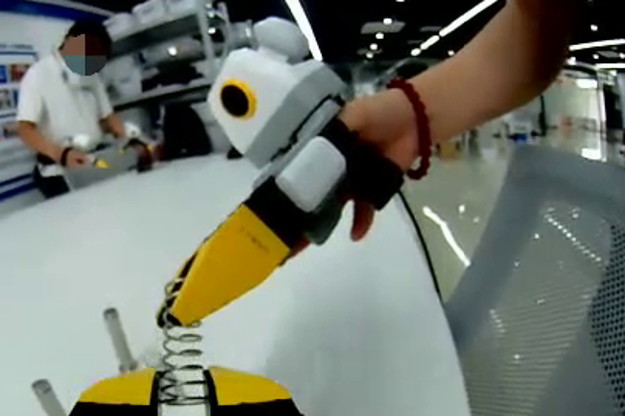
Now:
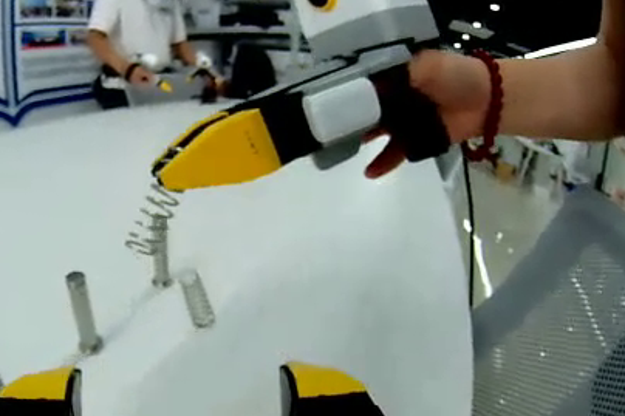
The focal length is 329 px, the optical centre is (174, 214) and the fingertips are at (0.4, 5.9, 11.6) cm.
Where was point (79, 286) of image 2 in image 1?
[46, 391]
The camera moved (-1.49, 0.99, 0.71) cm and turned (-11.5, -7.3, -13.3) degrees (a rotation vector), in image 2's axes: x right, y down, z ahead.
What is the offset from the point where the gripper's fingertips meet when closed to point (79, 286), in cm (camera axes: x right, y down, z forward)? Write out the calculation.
Same point in image 1: (46, 391)
Lens distortion: too large to triangulate
Depth by eye ≈ 17.6 cm
Right of the camera ≈ -5.3 cm
Down from the camera ≈ 4.0 cm
Offset = (right, down, depth) - fingertips = (-5.3, 4.0, 17.6) - (0.4, 5.9, 11.6) = (-5.7, -1.9, 6.0) cm
Is that point where the fingertips would close? no
